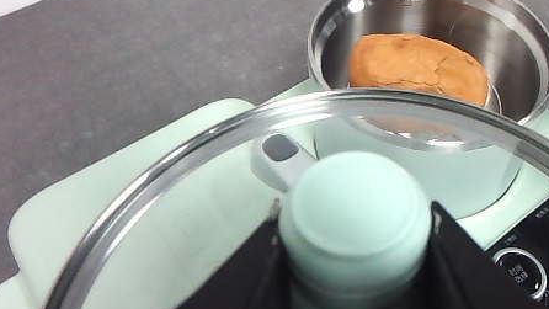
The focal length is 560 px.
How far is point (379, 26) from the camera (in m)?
0.398
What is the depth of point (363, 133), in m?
0.327
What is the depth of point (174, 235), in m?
0.320
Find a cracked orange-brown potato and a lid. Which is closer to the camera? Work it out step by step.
Cracked orange-brown potato: at (411, 62), depth ≈ 34.6 cm
Lid: at (331, 250), depth ≈ 10.0 cm
Depths: 10.0 < 34.6
Closer: lid
